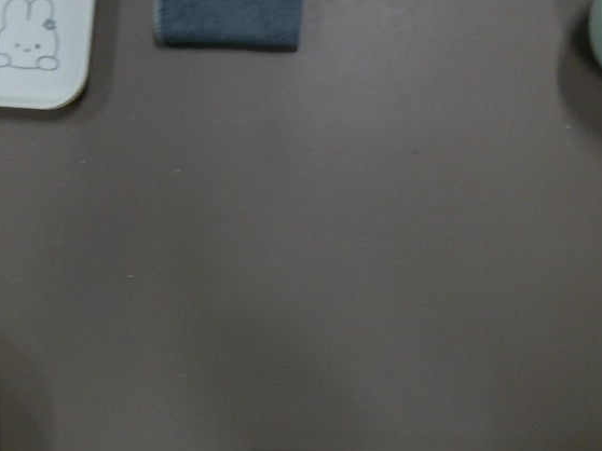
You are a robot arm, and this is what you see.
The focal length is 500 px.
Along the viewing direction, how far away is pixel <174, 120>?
Its depth is about 418 millimeters.

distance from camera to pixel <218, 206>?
About 416 millimeters.

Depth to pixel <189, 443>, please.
406 millimeters from the camera.

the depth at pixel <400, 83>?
It's about 426 millimeters away.

